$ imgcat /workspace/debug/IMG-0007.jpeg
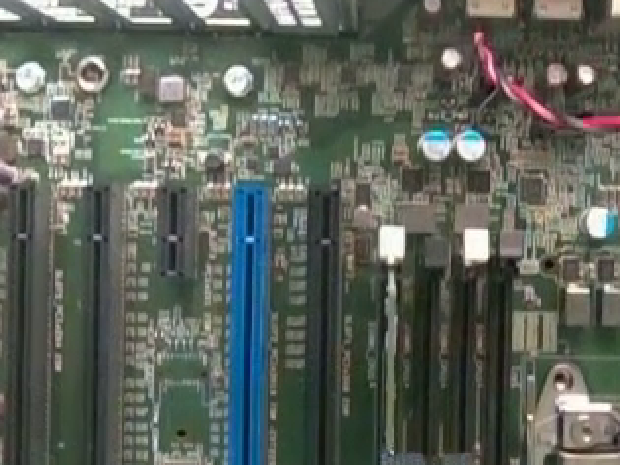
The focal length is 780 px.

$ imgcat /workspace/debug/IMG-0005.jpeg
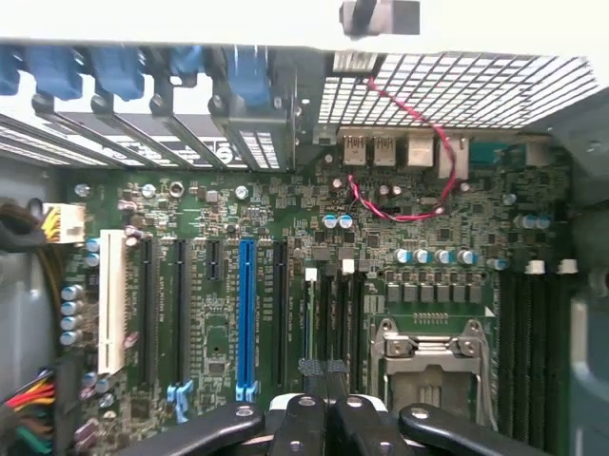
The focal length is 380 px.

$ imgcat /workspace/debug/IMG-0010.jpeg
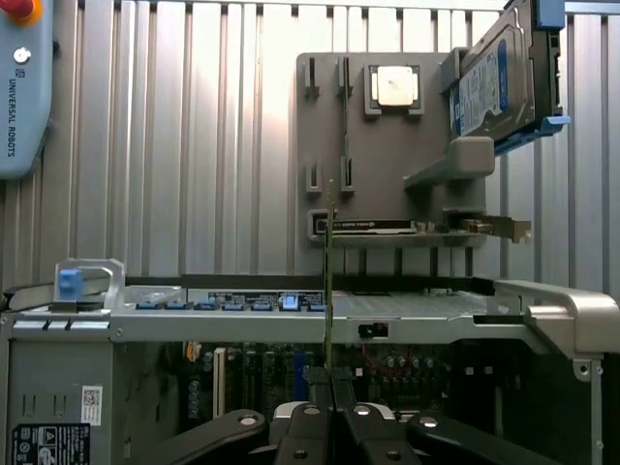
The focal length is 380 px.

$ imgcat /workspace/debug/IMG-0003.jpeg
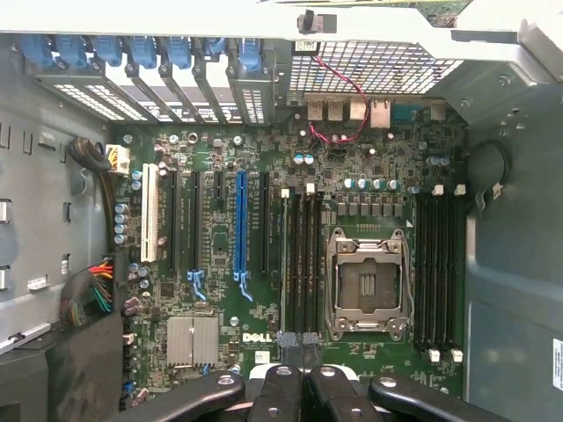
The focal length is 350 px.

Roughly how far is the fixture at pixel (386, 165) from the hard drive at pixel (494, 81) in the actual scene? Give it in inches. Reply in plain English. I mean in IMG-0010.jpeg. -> Around 5.2 inches, point to point.
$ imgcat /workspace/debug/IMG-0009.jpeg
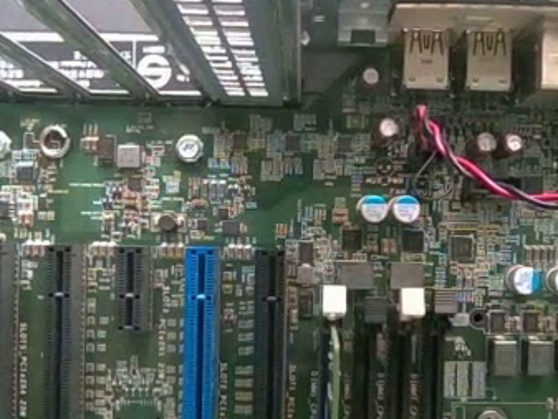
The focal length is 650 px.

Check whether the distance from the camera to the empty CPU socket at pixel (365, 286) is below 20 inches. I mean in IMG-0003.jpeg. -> yes
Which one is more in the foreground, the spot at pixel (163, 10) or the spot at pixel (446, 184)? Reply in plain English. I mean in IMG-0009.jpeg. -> The spot at pixel (163, 10), I think.
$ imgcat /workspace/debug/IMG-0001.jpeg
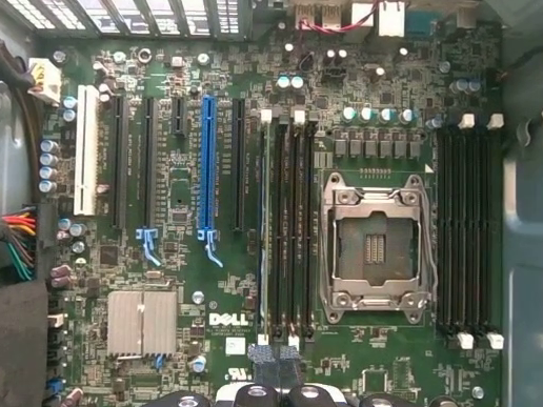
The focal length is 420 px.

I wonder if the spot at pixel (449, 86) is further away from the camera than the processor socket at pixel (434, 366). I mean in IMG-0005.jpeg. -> no
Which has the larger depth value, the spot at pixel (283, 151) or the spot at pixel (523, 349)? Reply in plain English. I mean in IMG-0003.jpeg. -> The spot at pixel (283, 151) is the farther one.
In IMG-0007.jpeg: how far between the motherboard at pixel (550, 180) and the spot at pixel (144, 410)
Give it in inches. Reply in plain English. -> ~5.3 inches
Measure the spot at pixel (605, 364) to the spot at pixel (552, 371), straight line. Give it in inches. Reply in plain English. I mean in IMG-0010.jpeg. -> roughly 2.2 inches
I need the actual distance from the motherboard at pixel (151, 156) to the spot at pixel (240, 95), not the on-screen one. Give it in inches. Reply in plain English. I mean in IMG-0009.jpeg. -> Approximately 1.4 inches.
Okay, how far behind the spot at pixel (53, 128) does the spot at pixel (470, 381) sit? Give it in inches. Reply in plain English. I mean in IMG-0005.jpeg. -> My estimate is 3.5 inches.
